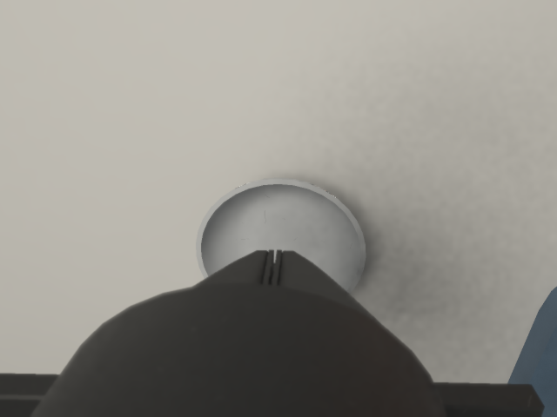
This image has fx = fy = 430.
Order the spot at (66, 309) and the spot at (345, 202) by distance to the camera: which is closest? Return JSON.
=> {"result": "spot at (345, 202)"}
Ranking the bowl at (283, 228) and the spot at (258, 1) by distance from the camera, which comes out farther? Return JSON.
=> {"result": "bowl at (283, 228)"}
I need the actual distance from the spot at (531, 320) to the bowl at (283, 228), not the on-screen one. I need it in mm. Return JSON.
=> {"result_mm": 191}
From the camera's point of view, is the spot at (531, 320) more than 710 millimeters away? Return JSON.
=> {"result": false}
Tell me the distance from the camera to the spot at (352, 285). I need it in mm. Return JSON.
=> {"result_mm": 256}
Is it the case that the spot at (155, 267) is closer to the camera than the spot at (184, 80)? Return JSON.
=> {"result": false}
